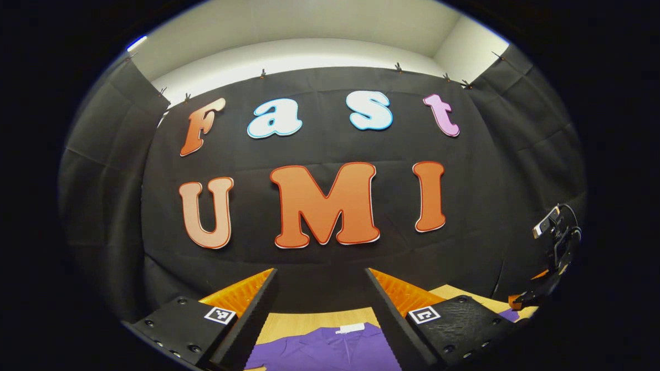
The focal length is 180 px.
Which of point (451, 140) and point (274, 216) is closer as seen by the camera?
point (274, 216)

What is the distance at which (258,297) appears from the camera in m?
0.088

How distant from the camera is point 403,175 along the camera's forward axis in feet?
2.169

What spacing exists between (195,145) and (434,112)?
4.134ft

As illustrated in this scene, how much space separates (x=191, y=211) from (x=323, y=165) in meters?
0.642

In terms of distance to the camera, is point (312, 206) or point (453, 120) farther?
point (453, 120)

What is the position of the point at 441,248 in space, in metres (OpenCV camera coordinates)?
(0.505, 0.308, 0.630)

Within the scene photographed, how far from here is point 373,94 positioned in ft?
2.435

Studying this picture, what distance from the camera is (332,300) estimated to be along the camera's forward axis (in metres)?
0.587

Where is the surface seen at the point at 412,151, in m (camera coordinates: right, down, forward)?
(0.347, -0.164, 0.683)

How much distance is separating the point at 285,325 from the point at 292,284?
0.758 ft

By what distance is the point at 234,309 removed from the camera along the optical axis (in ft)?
0.222

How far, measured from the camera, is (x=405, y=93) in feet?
2.487

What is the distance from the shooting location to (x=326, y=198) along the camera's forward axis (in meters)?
0.617

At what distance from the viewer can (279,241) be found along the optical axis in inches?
23.56

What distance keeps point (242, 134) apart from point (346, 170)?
0.485 m

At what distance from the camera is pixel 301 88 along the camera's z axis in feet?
2.471

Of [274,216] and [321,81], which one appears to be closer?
[274,216]

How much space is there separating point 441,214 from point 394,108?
0.579 metres

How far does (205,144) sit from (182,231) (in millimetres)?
497

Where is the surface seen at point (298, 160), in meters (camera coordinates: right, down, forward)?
(-0.116, -0.106, 0.653)
